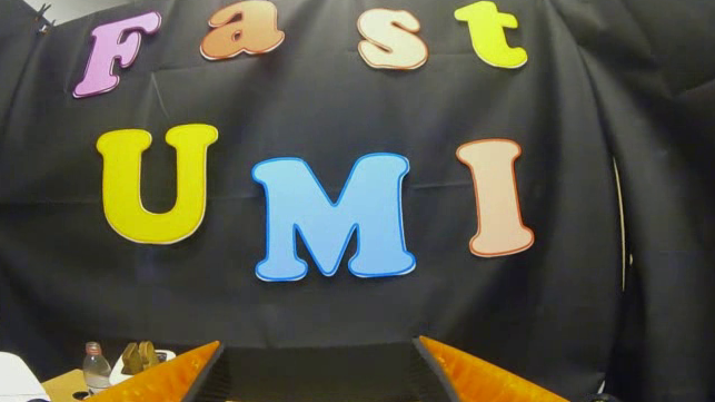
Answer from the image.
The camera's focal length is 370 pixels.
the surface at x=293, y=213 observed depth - 0.811 m.
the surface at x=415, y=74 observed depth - 0.905 m.
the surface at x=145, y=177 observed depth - 0.780 m.
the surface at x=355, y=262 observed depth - 0.799 m.
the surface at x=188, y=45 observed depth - 0.876 m.
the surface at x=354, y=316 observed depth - 0.773 m.
